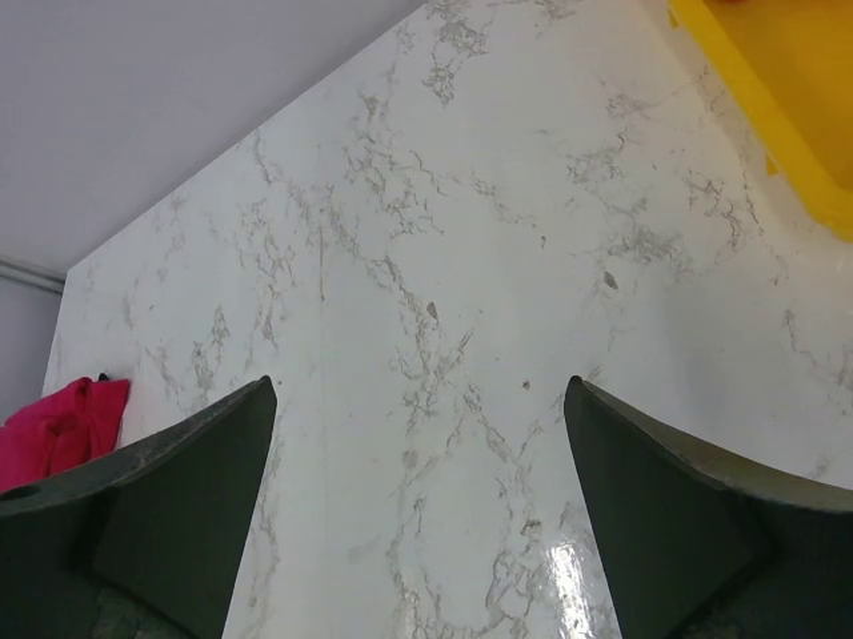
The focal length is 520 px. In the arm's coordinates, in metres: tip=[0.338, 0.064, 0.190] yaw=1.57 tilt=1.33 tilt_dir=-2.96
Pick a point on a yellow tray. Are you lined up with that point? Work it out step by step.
Yellow tray: pixel (780, 52)
Where the gripper would land if lowered vertically: (608, 462)
Offset right in the picture ≈ 0.130 m
Offset up in the picture ≈ 0.211 m
Picture right, in the arm's axes = (cos(yaw), sin(yaw)) = (cos(1.57), sin(1.57)) = (0.001, 1.000)
Picture up, in the arm's axes = (-sin(yaw), cos(yaw)) = (-1.000, 0.001)
Move = offset right × picture right + offset up × picture up = 0.130 × (0.001, 1.000) + 0.211 × (-1.000, 0.001) = (-0.211, 0.130) m
Target = tip + move = (0.338, 0.064) + (-0.211, 0.130) = (0.127, 0.194) m
Distance to move = √((-0.211)² + 0.130²) = 0.248 m
Lined up (within 0.02 m)? 0.248 ≥ 0.02, so no
